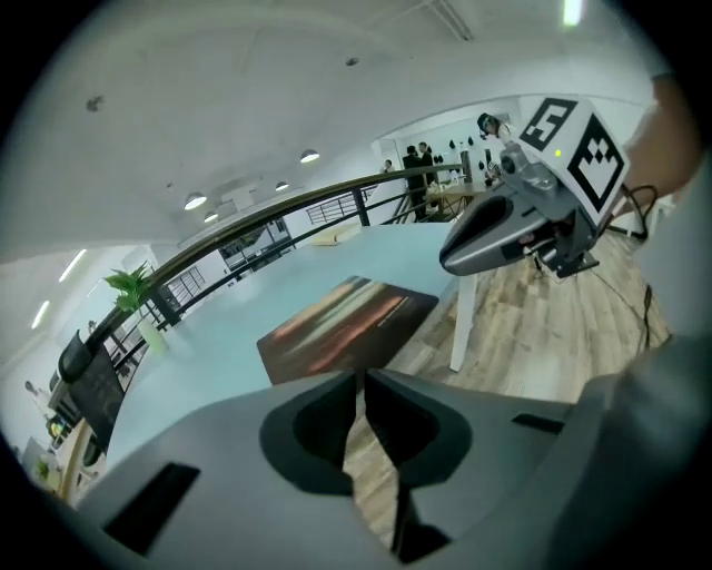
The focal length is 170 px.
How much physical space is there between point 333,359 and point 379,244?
0.389 meters

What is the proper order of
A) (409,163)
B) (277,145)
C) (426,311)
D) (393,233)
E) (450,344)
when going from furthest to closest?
(277,145) → (409,163) → (450,344) → (393,233) → (426,311)

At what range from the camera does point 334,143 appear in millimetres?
3905

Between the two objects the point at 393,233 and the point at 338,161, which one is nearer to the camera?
the point at 393,233

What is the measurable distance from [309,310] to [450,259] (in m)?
0.238

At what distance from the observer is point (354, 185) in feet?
3.546

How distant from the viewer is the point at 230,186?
4336 millimetres

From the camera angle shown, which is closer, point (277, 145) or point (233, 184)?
point (277, 145)

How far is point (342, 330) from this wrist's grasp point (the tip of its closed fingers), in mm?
120

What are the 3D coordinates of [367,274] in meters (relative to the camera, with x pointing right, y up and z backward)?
(0.024, 0.024, -0.353)

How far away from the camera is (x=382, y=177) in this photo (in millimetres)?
1221

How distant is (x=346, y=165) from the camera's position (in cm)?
441.1

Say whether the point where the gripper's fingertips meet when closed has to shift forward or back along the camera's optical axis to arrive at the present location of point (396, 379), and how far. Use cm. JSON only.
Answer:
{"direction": "back", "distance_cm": 2.1}

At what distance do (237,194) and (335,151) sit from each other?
3645 millimetres

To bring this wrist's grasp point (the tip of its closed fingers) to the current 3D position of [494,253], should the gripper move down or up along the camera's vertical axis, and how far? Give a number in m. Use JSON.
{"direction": "up", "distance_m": 0.081}

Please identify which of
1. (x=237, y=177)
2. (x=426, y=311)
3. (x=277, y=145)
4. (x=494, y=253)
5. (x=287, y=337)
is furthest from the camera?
(x=237, y=177)

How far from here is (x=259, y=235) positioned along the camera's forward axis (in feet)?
20.973

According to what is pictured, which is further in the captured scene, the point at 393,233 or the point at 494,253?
the point at 393,233

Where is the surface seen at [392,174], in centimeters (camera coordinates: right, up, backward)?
(30.9, 97.2, -128.9)

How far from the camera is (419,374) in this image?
33.64 inches

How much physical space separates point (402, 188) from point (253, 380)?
432.2 centimetres

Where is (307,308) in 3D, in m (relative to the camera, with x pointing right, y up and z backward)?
(-0.090, -0.042, -0.302)

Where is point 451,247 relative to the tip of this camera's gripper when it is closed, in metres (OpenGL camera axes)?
(0.090, 0.093, -0.049)

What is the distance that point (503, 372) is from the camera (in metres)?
0.656

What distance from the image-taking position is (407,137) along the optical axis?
3.924m

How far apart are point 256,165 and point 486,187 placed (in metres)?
5.961

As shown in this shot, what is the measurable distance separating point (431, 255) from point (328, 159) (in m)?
5.761
